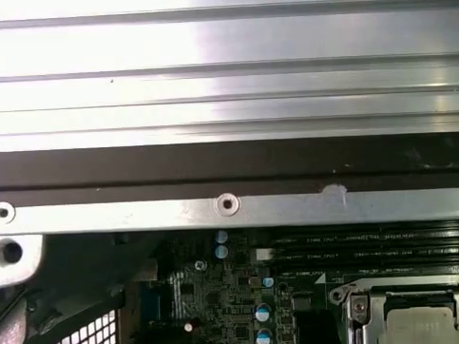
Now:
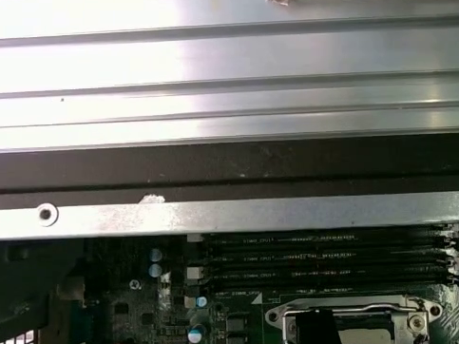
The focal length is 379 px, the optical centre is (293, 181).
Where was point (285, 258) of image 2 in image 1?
[348, 239]
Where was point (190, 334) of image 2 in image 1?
[258, 313]
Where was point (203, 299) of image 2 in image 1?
[270, 280]
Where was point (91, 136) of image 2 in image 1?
[145, 118]
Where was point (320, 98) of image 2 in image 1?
[375, 79]
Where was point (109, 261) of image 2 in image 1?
[173, 243]
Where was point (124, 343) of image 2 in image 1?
[192, 322]
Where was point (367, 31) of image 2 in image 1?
[423, 11]
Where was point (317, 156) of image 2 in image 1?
moved
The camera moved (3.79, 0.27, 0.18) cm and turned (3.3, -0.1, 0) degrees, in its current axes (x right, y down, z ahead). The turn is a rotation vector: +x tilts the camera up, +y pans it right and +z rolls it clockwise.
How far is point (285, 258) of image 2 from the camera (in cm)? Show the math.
Same point in image 1: (348, 239)
Lens distortion: small
Corrected for the turn = (348, 239) rotated by (-3.3, 0.1, 0) degrees = (349, 262)
Disparity in x = 349 - 285 = 64 px
Pixels from centre = 349 - 293 = 56 px
Depth = (focal length * move right - pixels from centre * move ahead) / disparity = (379 * 3.79 - 56 * 0.18) / 64 = (1436.41 - 10.08) / 64 = 1426.33 / 64 = 22.3 cm
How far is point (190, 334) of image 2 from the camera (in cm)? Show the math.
Same point in image 1: (258, 313)
Lens distortion: small
Corrected for the turn = (258, 313) rotated by (-3.3, 0.1, 0) degrees = (258, 338)
Disparity in x = 258 - 190 = 68 px
Pixels from centre = 258 - 293 = -35 px
Depth = (focal length * move right - pixels from centre * move ahead) / disparity = (379 * 3.79 - (-35) * 0.18) / 68 = (1436.41 - (-6.3)) / 68 = 1442.71 / 68 = 21.2 cm
